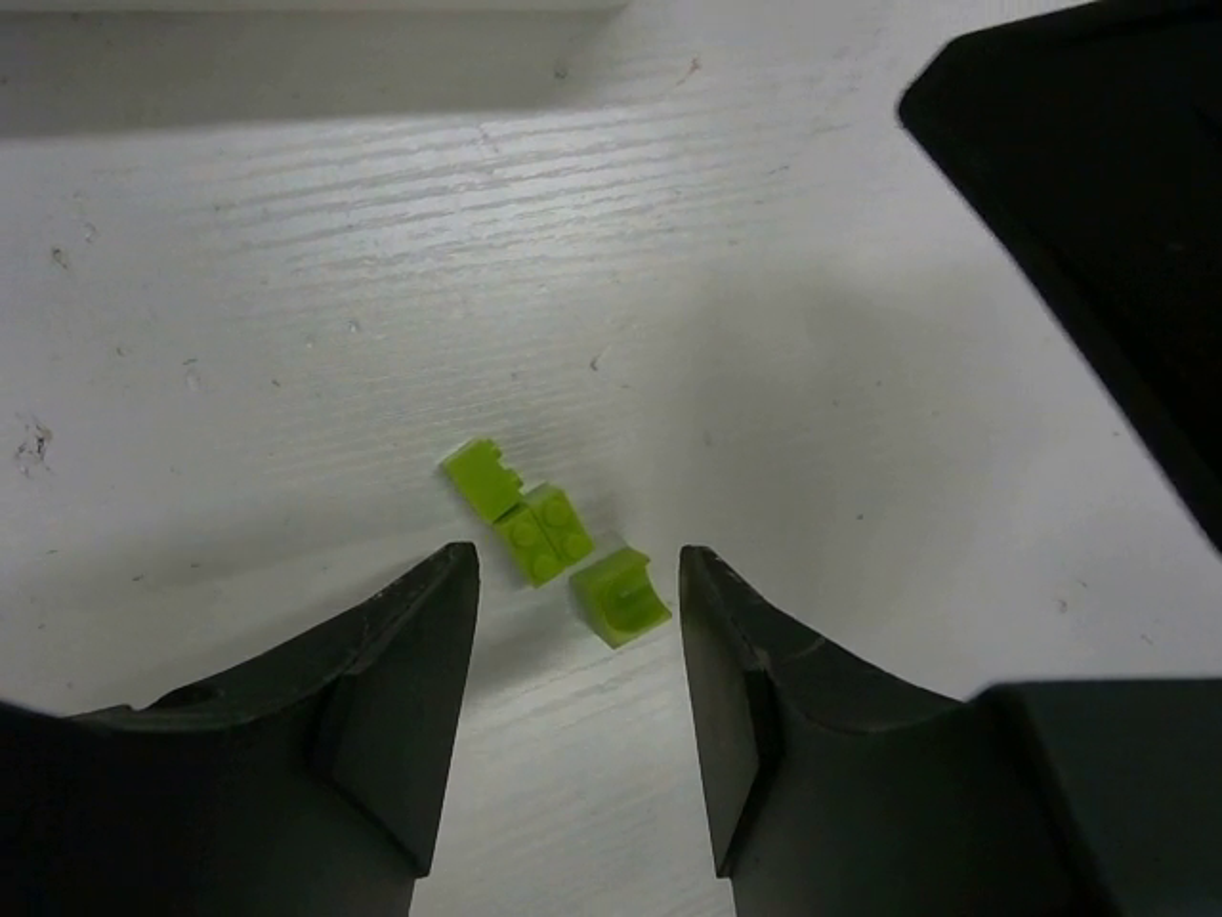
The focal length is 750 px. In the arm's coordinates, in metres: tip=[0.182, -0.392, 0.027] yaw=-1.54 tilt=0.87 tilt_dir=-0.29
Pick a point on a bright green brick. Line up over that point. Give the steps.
Bright green brick: pixel (617, 597)
Spot straight below the gripper: (572, 542)
Gap right in the image: about 0.012 m
Gap up in the image: about -0.013 m
Image right, in the arm's axes = (cos(yaw), sin(yaw)) = (cos(-1.54), sin(-1.54)) = (0.031, -1.000)
Image up, in the arm's axes = (-sin(yaw), cos(yaw)) = (1.000, 0.031)
Move = gap right * image right + gap up * image up = 0.012 * (0.031, -1.000) + (-0.013) * (1.000, 0.031) = (-0.013, -0.012) m
Target = tip + move = (0.182, -0.392) + (-0.013, -0.012) = (0.169, -0.404) m
Distance to move = sqrt((-0.013)^2 + (-0.012)^2) = 0.018 m
Lined up to begin with (within 0.02 m)? 0.018 < 0.02, so yes
